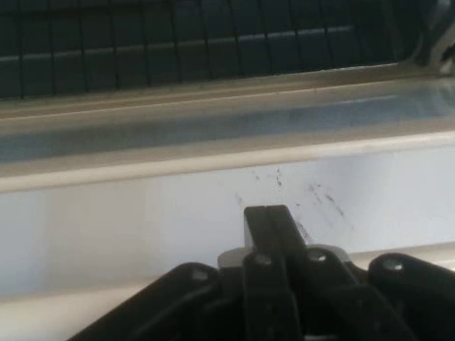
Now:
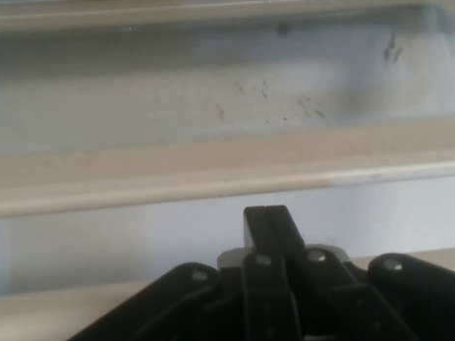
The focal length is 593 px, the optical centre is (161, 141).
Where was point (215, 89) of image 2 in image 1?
[233, 177]
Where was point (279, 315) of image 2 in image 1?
on the gripper
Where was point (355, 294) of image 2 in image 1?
on the gripper
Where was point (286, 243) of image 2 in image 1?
on the gripper
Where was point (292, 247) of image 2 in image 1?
on the gripper
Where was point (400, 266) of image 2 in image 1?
on the gripper
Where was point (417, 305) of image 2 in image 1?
on the gripper
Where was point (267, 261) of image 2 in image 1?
on the gripper
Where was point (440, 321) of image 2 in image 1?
on the gripper
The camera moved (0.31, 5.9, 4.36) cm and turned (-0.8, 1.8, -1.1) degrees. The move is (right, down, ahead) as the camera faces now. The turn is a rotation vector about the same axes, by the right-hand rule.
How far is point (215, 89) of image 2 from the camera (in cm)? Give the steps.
In image 1: (233, 177)
Lens distortion: small
Without the rotation = (233, 177) rotated by (0.8, -1.8, 1.1) degrees = (213, 170)
Disparity in y = 170 − 89 = 81 px
Pixels from centre = 170 − 141 = 29 px
Depth = (focal length × move down − pixels from centre × move ahead) / disparity = (593 × 5.9 − 29 × 4.36) / 81 = (3498.7 − 126.44) / 81 = 3372.26 / 81 = 41.6 cm
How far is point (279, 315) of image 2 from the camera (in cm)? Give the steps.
In image 1: it moves with the camera, so can't triangulate
Depth ≈ 10.9 cm
